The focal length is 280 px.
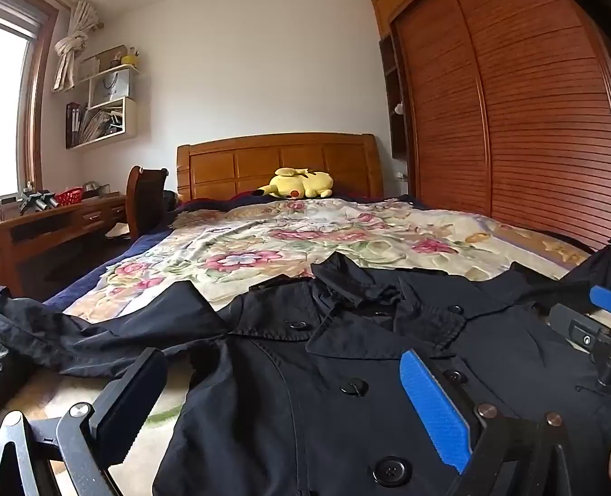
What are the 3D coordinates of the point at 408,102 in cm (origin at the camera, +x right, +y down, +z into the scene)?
(68.0, -95.3, 155.9)

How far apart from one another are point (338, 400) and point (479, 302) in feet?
0.916

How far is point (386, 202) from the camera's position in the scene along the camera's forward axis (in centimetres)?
170.5

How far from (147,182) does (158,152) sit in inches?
30.94

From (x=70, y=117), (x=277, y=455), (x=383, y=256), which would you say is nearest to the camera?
(x=277, y=455)

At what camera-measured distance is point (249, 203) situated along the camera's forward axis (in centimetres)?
157.8

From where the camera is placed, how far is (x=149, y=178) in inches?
46.07

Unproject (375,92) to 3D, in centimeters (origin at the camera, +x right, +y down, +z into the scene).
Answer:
(56.9, -123.5, 191.9)

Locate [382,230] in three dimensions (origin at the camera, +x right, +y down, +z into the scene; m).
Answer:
(0.275, -0.065, 0.975)

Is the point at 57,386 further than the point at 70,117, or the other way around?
the point at 70,117

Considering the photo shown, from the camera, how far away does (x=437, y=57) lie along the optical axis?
116.0 cm

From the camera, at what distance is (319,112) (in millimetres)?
1893

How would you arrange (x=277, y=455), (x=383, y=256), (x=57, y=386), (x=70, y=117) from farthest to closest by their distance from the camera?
(x=70, y=117)
(x=383, y=256)
(x=57, y=386)
(x=277, y=455)

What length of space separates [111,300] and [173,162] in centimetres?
162.1

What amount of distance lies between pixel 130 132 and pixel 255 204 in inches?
43.86

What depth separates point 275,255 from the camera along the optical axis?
27.96 inches

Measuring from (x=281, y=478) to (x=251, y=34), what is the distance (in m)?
2.414

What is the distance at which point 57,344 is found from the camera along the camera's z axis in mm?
236

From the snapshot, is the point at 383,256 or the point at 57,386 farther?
the point at 383,256

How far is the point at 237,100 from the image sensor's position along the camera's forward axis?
5.850 feet

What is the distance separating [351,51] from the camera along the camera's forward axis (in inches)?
71.67

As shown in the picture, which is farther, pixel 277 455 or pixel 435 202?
pixel 435 202

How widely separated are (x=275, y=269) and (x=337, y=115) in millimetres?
1698
